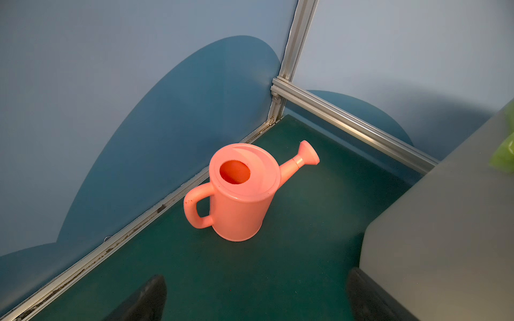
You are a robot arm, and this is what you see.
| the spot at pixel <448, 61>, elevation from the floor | 23.2cm |
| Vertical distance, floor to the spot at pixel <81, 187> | 7.8cm |
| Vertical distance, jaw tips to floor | 18.5cm |
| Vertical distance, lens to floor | 28.8cm |
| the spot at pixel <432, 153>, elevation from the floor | 9.5cm |
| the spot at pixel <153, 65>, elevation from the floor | 18.1cm |
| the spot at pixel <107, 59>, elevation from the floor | 19.5cm |
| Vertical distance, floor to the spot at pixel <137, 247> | 0.0cm |
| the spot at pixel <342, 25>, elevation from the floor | 22.3cm |
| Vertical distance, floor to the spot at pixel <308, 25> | 20.3cm |
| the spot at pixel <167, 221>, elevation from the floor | 0.0cm |
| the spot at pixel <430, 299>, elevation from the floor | 12.9cm |
